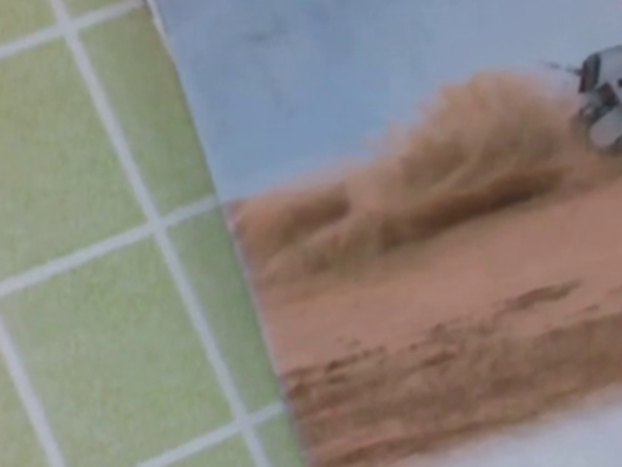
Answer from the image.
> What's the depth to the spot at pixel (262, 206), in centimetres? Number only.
24.6
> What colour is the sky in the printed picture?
The sky is a greyish blue.
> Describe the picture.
A printed picture of a vehicle, only partly in view, kicking up a cloud of brown sand under a blue sky lies on a green surface with white grid lines.
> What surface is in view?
A green surface with white grid lines
